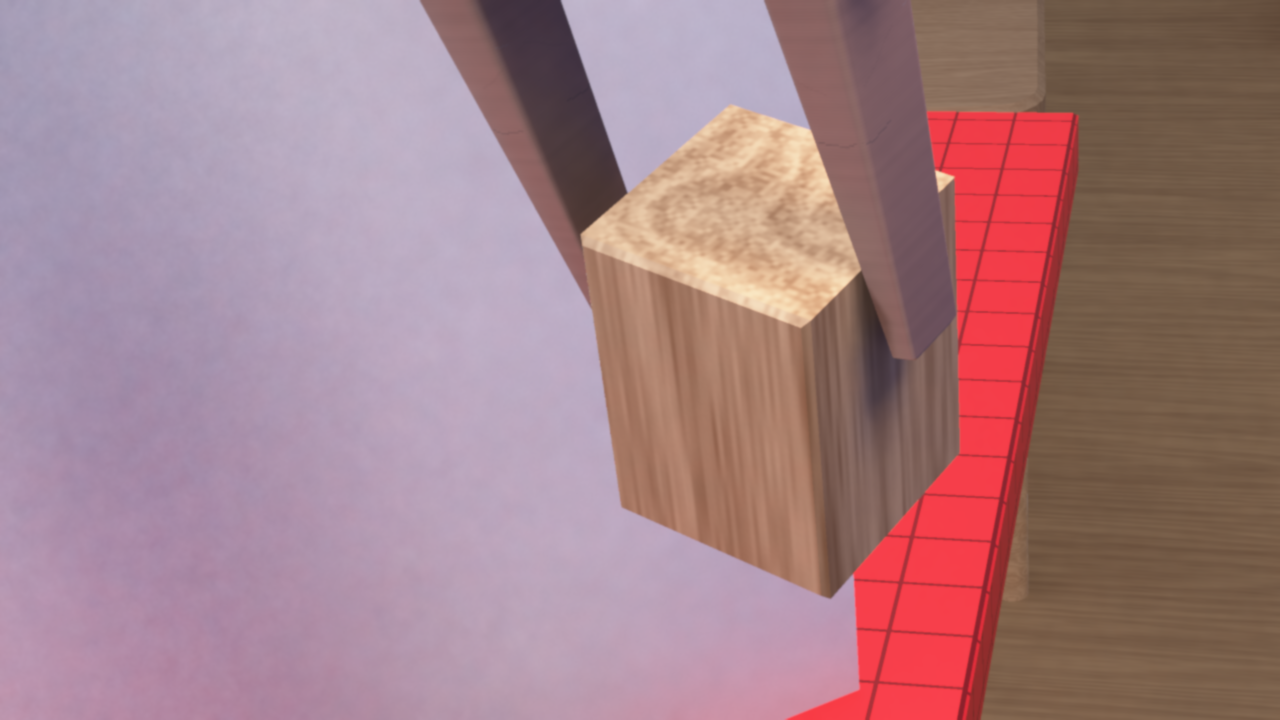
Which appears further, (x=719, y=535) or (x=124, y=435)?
(x=124, y=435)

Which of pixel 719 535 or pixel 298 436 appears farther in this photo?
pixel 298 436

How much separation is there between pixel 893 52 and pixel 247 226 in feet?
0.687

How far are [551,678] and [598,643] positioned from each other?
15mm

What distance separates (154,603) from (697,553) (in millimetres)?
145

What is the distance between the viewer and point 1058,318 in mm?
2443

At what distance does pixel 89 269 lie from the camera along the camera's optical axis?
1.630 ft

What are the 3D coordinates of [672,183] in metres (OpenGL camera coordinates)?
(0.005, 0.029, -0.382)

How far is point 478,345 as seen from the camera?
55.0 cm

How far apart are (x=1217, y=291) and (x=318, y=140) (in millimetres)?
2070

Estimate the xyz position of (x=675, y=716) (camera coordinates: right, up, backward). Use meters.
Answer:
(0.010, -0.095, -0.626)

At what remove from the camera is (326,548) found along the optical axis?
0.553m

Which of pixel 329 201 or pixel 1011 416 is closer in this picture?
pixel 329 201

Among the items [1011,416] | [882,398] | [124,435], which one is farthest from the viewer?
[1011,416]

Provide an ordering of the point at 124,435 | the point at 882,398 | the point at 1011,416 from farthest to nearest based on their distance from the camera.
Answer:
the point at 1011,416 > the point at 124,435 > the point at 882,398

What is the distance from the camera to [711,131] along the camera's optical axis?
1.287 feet

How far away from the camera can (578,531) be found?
58.6cm

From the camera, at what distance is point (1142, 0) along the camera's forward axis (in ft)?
10.578

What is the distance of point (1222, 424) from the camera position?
223.0cm

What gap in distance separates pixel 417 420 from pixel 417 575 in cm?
4.2

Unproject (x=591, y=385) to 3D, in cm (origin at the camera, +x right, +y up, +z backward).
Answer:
(-1.2, -0.6, -57.0)

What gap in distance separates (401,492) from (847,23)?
0.255 metres

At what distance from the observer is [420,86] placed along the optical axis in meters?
0.516
